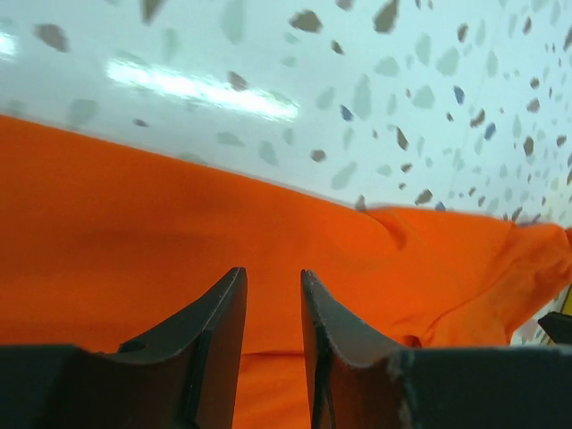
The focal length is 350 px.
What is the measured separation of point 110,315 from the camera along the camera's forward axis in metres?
0.17

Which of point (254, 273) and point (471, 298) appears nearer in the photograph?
point (254, 273)

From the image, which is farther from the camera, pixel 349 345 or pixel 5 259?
pixel 5 259

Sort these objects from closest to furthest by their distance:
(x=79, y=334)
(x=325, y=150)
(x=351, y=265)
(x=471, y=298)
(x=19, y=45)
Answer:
1. (x=19, y=45)
2. (x=79, y=334)
3. (x=325, y=150)
4. (x=351, y=265)
5. (x=471, y=298)

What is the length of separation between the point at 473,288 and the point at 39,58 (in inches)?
13.71

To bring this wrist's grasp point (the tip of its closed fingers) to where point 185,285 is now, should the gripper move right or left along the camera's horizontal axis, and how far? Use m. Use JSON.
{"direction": "left", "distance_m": 0.049}

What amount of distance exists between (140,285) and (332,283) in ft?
0.40

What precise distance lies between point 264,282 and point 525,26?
0.956 ft

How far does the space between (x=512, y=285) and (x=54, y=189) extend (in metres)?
0.40

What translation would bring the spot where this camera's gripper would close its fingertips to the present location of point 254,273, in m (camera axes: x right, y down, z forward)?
(-0.014, 0.009, 0.058)

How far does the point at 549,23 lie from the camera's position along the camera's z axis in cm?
29.4

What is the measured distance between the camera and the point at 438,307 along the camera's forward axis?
0.30 metres

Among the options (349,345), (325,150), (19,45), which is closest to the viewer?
(349,345)

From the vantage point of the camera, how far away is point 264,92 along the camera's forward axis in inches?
7.32

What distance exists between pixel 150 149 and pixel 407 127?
173mm

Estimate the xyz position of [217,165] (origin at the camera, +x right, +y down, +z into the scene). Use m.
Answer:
(-0.039, -0.027, 0.184)

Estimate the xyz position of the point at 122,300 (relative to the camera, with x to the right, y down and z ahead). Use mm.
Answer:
(-84, 42, 173)

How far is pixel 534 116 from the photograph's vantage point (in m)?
0.32

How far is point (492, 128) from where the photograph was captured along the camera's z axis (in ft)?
0.97

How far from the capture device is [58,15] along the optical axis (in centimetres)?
13.5

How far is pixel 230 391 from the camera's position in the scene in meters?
0.11

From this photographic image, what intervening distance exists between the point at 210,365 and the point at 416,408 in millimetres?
59

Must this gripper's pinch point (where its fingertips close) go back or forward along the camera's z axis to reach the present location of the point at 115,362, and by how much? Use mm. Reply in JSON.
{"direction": "back", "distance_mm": 107}

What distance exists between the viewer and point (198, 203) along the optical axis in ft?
0.59

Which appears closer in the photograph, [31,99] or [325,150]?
[31,99]

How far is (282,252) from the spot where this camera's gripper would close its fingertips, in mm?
63

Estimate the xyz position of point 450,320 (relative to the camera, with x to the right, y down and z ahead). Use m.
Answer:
(0.141, 0.092, 0.310)
